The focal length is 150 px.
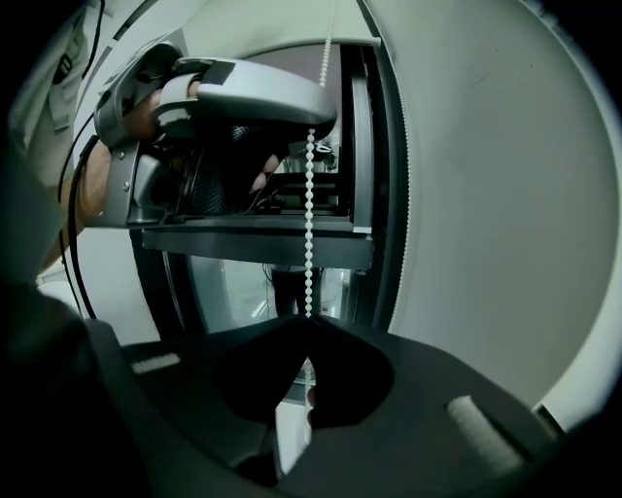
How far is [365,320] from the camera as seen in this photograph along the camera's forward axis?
29.0 centimetres

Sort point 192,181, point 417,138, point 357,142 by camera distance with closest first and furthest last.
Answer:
point 192,181 < point 417,138 < point 357,142

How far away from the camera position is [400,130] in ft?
0.595

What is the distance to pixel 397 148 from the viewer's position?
188 millimetres

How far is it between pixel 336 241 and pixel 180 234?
39.5 centimetres

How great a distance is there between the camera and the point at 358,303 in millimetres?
361

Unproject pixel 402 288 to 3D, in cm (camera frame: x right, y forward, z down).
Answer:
(15.4, 22.3, 7.2)

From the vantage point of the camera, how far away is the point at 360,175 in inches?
9.41

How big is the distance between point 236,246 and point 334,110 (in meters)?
0.301

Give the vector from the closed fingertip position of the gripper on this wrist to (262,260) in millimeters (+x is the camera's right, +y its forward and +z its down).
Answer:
(-97, 191, -23)

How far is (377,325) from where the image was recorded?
24.7 cm

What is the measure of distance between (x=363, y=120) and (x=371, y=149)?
0.063 meters

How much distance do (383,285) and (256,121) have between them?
0.264 m

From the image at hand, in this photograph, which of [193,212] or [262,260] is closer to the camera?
[193,212]

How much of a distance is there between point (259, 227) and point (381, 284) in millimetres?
247

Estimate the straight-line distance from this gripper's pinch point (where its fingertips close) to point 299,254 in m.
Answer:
0.186

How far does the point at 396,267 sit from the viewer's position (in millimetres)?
224

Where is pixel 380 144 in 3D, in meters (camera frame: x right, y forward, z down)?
(0.120, 0.216, -0.179)

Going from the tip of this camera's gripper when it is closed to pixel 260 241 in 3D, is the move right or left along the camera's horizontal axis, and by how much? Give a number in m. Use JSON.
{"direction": "left", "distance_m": 0.098}

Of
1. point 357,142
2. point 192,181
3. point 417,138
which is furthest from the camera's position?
point 357,142

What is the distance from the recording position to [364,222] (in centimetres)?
25.2

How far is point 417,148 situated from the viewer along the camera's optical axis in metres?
0.165

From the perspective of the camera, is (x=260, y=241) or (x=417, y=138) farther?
(x=260, y=241)

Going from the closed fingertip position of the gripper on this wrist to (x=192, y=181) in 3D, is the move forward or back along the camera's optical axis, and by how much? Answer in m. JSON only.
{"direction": "back", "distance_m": 0.026}

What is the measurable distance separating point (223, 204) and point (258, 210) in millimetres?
582

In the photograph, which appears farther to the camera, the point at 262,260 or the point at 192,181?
the point at 262,260

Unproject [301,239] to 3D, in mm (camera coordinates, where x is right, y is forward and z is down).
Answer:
(-21, 282, -12)
